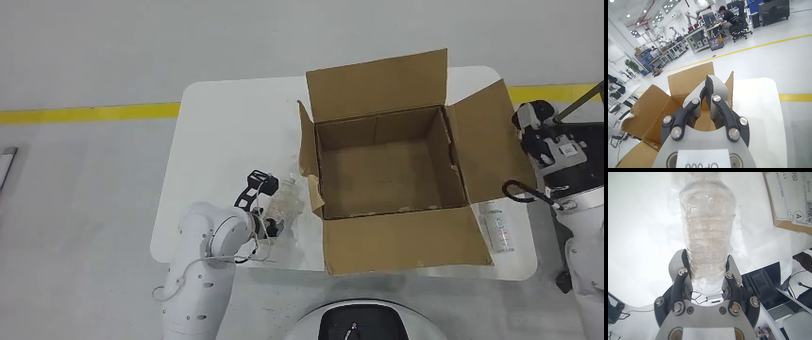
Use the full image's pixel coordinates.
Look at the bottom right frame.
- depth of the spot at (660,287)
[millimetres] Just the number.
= 199
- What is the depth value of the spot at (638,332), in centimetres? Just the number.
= 177.1
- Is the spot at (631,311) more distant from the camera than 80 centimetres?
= yes
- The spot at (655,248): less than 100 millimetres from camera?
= no
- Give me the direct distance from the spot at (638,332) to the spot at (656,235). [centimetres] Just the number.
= 319.3
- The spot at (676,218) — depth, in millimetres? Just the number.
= 131
